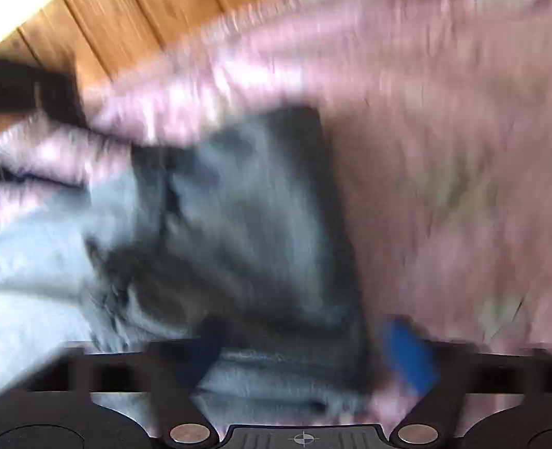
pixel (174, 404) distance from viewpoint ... 67 millimeters
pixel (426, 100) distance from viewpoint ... 237 millimeters
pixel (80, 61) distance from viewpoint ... 488 millimeters
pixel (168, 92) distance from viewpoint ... 428 millimeters
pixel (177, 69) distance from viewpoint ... 462 millimeters
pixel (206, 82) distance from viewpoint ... 400 millimeters
